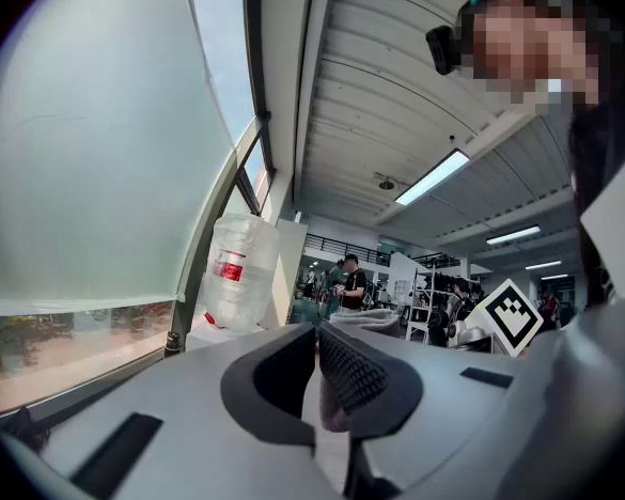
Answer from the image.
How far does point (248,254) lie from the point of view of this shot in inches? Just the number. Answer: 22.6
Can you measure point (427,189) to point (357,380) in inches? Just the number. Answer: 91.7
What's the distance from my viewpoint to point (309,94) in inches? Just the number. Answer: 44.8
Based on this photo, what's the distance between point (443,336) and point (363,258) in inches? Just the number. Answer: 109.8
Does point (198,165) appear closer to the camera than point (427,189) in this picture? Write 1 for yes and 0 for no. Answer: 1
